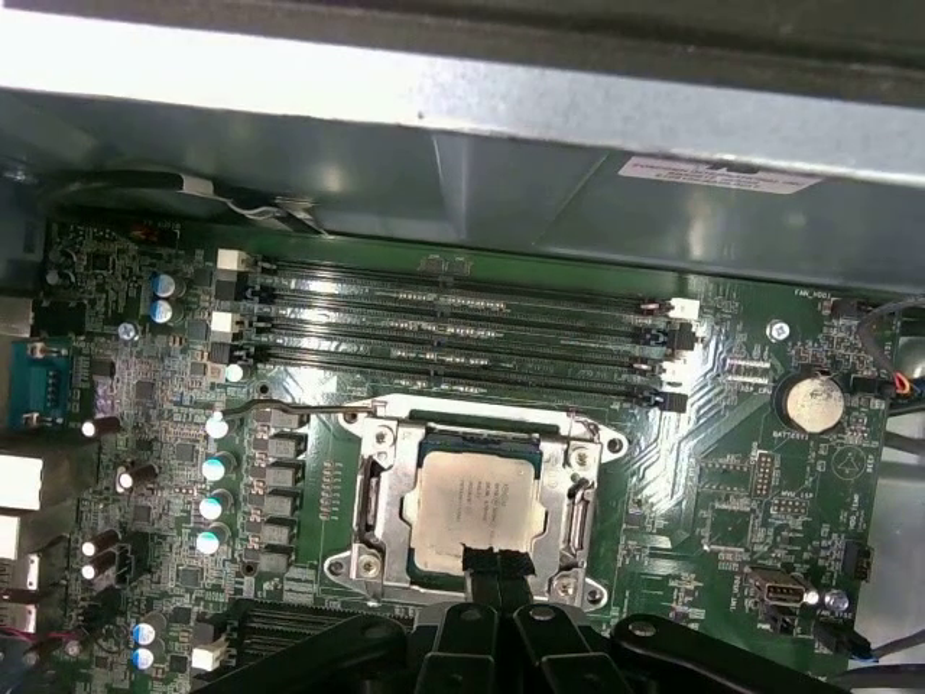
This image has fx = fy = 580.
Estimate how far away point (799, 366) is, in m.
0.204
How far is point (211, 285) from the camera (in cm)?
20.5
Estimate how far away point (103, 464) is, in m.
0.209
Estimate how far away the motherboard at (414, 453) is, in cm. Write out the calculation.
Physical span ~ 28.5 cm
Opposite edges: (99, 453), (879, 453)
Span in the image = 879 - 99 = 780 px
Depth = focal length * physical span / span in the image = 580 * 28.5 / 780 = 21.2 cm
